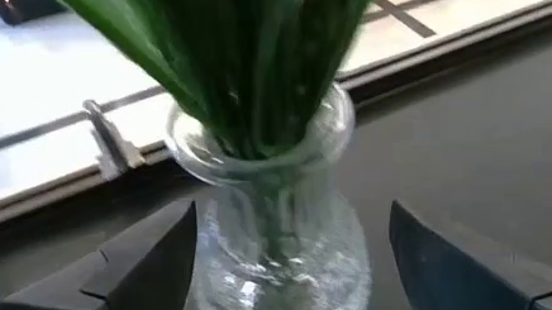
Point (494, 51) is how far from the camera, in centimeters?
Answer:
About 34.2 cm
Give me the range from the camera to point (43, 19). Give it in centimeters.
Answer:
About 240.9 cm
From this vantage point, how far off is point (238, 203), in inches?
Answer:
About 4.3 in
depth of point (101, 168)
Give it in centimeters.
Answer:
About 25.3 cm
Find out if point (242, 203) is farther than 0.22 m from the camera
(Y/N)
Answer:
N
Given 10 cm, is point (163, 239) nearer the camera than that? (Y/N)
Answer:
Y
